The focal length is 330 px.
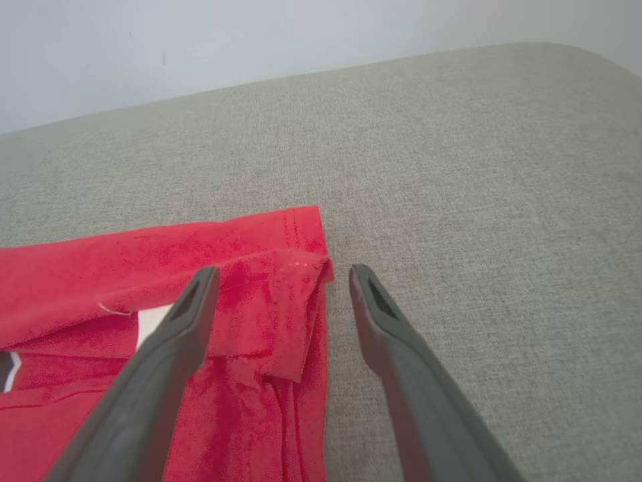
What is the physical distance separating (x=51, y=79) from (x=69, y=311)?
0.51m

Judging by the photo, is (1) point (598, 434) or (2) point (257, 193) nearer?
(1) point (598, 434)

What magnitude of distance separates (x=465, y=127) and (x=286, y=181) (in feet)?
0.42

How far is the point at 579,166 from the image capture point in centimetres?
19.9

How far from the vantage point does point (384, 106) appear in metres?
0.27

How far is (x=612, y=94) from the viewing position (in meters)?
0.26

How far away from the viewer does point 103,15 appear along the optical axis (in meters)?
0.42

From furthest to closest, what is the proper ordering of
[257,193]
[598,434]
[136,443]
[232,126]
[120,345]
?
1. [232,126]
2. [257,193]
3. [120,345]
4. [598,434]
5. [136,443]

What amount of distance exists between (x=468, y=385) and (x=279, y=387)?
0.07m

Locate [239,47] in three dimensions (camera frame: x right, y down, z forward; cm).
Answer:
(-11.3, -26.8, 46.3)

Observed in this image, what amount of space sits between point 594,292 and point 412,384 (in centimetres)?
12.4

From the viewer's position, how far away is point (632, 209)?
0.17 meters

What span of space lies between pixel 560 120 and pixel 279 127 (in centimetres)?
19.5

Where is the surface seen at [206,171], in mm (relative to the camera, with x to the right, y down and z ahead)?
(-78, -48, 225)

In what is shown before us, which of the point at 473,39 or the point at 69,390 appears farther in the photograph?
the point at 473,39

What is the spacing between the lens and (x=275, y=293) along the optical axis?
14.0cm

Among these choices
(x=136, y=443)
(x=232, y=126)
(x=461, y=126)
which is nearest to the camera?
(x=136, y=443)

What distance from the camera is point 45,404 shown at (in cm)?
12.6

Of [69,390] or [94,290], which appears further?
[94,290]

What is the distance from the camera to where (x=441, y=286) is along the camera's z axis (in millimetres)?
152

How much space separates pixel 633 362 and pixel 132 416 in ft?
0.56

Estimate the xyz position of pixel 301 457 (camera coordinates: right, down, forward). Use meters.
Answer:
(-0.007, 0.078, 0.111)

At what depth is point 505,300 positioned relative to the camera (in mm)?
146
